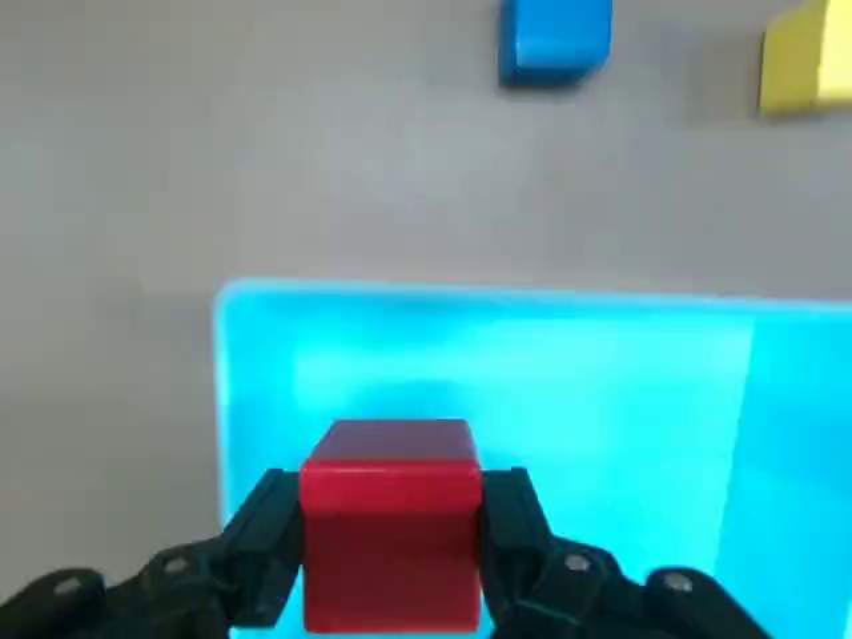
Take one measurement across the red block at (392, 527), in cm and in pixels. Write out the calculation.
Actual size ≈ 4.2 cm
Endpoints: (302, 527), (477, 527)
Size in the image = 477 - 302 = 175 px
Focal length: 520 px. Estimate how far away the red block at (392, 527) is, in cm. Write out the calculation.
Depth = focal length × actual size / size in the image = 520 × 4.2 / 175 = 12.5 cm
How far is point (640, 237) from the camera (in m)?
0.324
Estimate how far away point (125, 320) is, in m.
0.324
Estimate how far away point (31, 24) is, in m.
0.291
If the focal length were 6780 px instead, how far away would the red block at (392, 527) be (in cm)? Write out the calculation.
Depth = focal length × actual size / size in the image = 6780 × 4.2 / 175 = 162.7 cm
